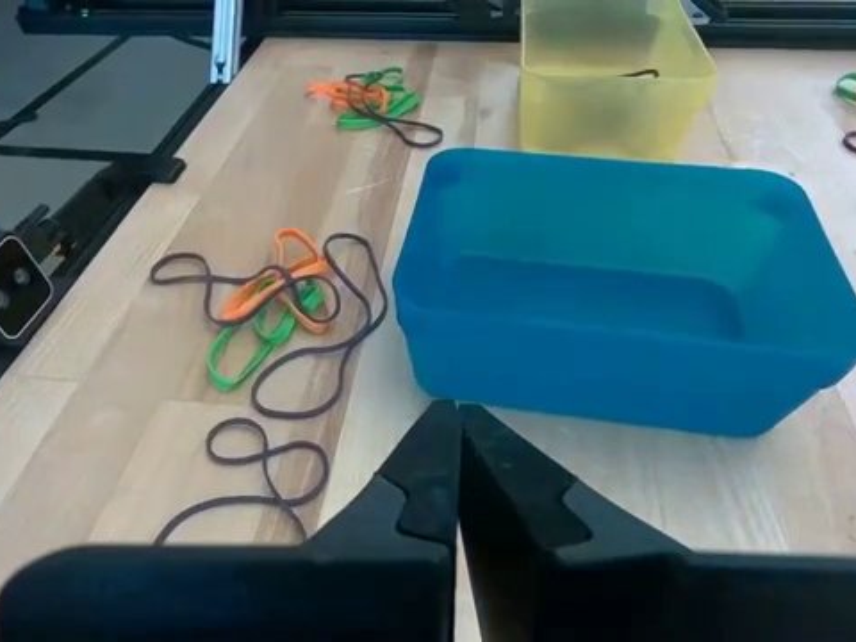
Q: Up or down, and how much, to bring the fingers in line with the yellow basket @ (594,113) in the wrist camera picture?
A: 5.2 centimeters up.
Q: How far does the blue plastic basket @ (623,288) sit to either side of the jaws?
A: 11.3 centimeters to the right.
Q: How much lateral travel brings the tool tip in line with the yellow basket @ (594,113)?
A: 11.7 centimeters to the right.
Q: Tell me the distance between the camera and the blue plastic basket @ (623,288).
A: 33.0 centimeters.
Q: How far must the jaws travel forward to reach the level of the yellow basket @ (594,113)?
A: 32.2 centimeters.
